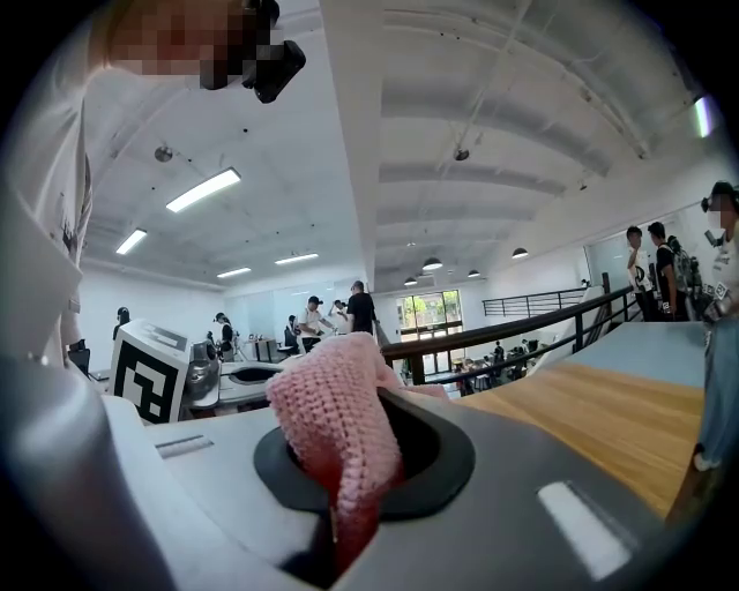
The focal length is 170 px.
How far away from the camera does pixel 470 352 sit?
6.215 m

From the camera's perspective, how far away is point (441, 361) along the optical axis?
20.146 feet

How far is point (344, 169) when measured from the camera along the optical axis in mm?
2821

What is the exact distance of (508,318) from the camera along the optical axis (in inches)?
221.93

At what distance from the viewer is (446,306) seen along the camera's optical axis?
21.443ft

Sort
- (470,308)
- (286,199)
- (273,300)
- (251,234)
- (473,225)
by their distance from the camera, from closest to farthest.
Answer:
(286,199), (251,234), (473,225), (273,300), (470,308)

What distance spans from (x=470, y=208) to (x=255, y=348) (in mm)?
7858

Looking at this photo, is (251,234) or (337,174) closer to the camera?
(337,174)

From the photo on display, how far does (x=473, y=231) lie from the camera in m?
5.143

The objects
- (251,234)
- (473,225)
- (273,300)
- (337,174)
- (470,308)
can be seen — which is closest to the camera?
(337,174)

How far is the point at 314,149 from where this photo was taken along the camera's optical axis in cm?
226.3

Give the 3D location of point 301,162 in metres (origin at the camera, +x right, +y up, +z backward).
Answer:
(-1.169, 2.419, -2.469)

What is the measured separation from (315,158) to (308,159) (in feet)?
0.404

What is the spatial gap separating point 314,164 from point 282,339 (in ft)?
16.262

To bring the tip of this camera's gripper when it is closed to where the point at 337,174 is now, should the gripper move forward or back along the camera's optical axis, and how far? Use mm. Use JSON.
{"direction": "forward", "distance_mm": 2832}

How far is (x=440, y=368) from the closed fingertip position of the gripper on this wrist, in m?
7.051

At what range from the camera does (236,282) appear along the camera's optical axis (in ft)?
18.105

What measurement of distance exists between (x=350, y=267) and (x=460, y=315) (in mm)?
4645

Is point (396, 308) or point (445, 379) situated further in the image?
point (396, 308)

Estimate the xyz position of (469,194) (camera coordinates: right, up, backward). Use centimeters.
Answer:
(250.1, 264.0, -360.0)

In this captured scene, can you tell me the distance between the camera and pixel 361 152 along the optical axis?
92.0cm

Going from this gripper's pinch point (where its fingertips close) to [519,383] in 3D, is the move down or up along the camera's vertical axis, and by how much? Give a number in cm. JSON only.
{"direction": "down", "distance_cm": 35.4}

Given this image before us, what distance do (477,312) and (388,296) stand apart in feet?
12.365

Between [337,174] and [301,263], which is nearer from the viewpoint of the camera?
[337,174]

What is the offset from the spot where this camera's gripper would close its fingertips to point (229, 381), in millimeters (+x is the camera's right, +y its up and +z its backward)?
(-129, -26, -27)

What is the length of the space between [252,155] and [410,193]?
10.762 ft

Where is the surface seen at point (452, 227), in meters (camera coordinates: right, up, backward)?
(2.611, 2.276, -4.945)
